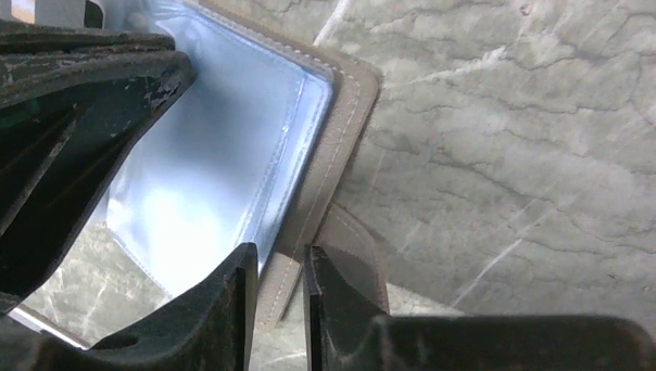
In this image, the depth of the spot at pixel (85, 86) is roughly 108 mm.
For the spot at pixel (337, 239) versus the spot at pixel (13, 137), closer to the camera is the spot at pixel (13, 137).
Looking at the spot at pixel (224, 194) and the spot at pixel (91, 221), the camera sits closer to the spot at pixel (224, 194).
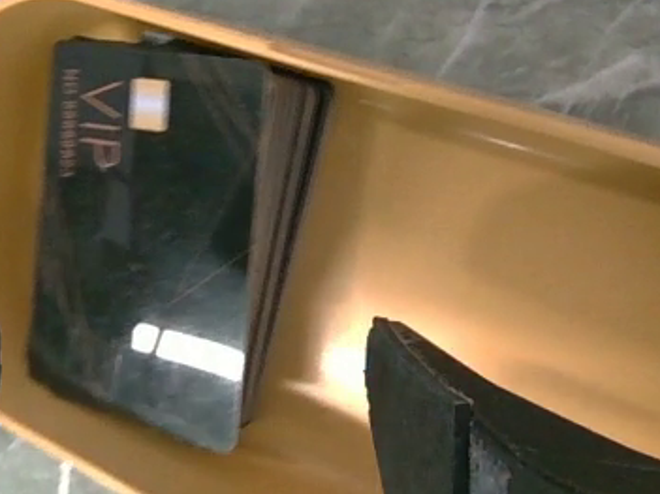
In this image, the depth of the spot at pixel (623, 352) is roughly 175 mm.
